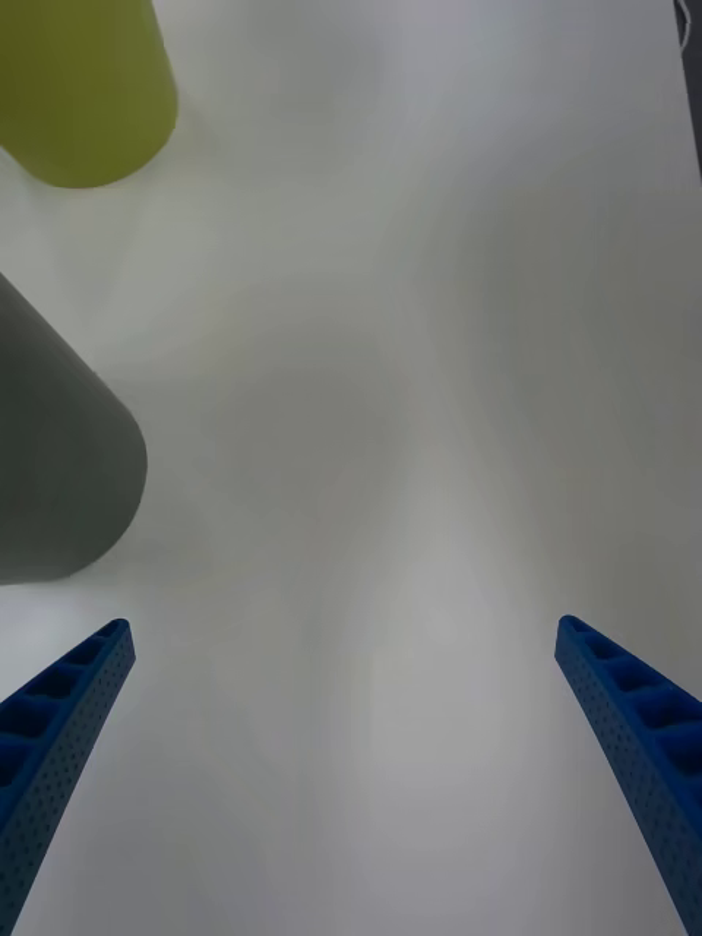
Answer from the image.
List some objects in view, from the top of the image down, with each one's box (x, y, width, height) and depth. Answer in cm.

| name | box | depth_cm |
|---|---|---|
| yellow-green cup | [0, 0, 177, 187] | 41.1 |
| gray cup | [0, 275, 146, 309] | 32.1 |

